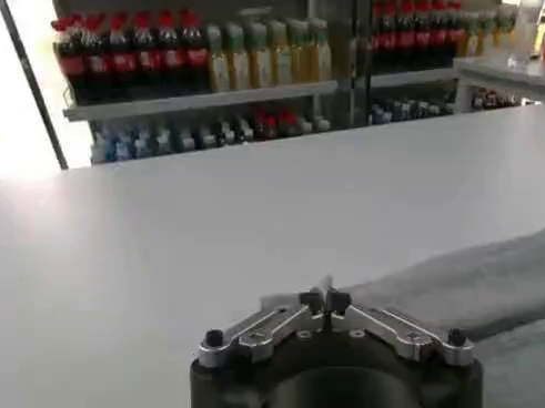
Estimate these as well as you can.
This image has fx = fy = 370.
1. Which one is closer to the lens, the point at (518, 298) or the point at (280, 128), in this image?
The point at (518, 298).
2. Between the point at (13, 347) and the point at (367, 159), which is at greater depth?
The point at (367, 159).
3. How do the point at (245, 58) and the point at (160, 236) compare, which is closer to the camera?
The point at (160, 236).
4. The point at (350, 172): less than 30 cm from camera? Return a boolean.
False
